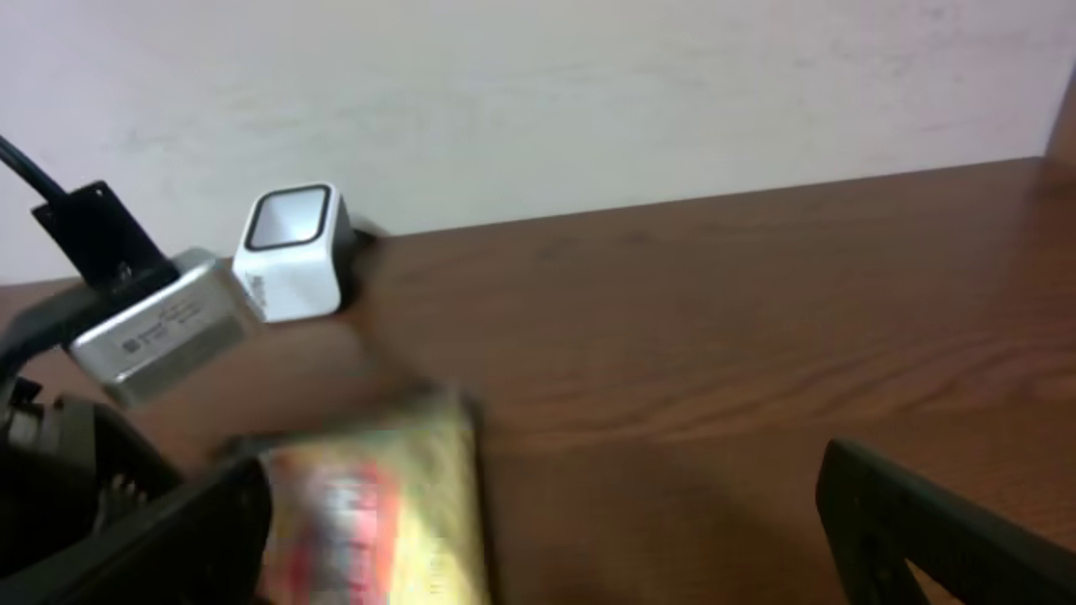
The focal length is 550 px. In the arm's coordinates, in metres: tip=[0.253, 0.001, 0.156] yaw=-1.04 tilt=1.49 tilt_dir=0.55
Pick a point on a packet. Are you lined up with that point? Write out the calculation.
Packet: at (379, 506)
Where the gripper would land if lowered vertically: below the picture
Offset right in the picture ≈ -0.085 m
Offset up in the picture ≈ 0.098 m
Picture right, in the arm's axes = (cos(yaw), sin(yaw)) = (cos(-1.04), sin(-1.04)) = (0.506, -0.862)
Picture up, in the arm's axes = (-sin(yaw), cos(yaw)) = (0.862, 0.506)
Move = offset right × picture right + offset up × picture up = -0.085 × (0.506, -0.862) + 0.098 × (0.862, 0.506) = (0.041, 0.123) m
New position = tip + move = (0.253, 0.001) + (0.041, 0.123) = (0.294, 0.124) m
Length of the move = √(0.041² + 0.123²) = 0.130 m
Lined up (within 0.02 m)? 0.130 ≥ 0.02, so no
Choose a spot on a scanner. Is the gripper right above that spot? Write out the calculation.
Scanner: at (290, 252)
Where the gripper would land if lowered vertically: below the picture
Offset right in the picture ≈ -0.226 m
Offset up in the picture ≈ 0.358 m
Picture right, in the arm's axes = (cos(yaw), sin(yaw)) = (cos(-1.04), sin(-1.04)) = (0.506, -0.862)
Picture up, in the arm's axes = (-sin(yaw), cos(yaw)) = (0.862, 0.506)
Move = offset right × picture right + offset up × picture up = -0.226 × (0.506, -0.862) + 0.358 × (0.862, 0.506) = (0.194, 0.376) m
New position = tip + move = (0.253, 0.001) + (0.194, 0.376) = (0.447, 0.377) m
Length of the move = √(0.194² + 0.376²) = 0.423 m
Lined up (within 0.02 m)? 0.423 ≥ 0.02, so no
